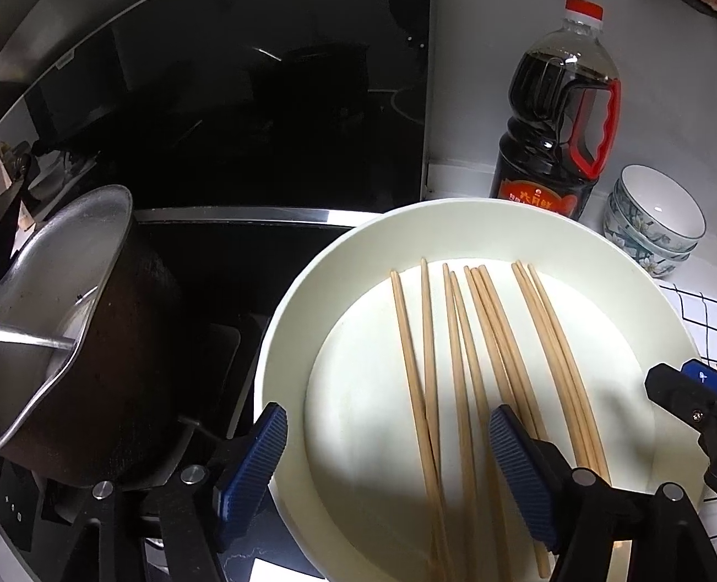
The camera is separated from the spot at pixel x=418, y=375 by 21.5 cm.
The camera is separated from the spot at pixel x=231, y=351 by 26.3 cm.
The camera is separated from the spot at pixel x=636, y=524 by 4.5 cm.
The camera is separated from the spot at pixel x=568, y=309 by 24.0 cm.
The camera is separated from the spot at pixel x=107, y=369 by 12.0 cm.
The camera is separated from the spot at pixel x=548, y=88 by 19.2 cm.
